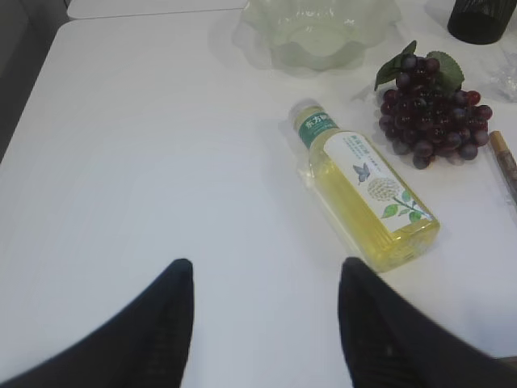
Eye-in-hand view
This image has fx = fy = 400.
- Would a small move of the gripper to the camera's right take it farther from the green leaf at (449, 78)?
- no
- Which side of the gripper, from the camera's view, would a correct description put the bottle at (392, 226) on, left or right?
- right
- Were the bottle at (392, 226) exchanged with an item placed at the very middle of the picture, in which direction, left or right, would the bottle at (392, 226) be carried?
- left
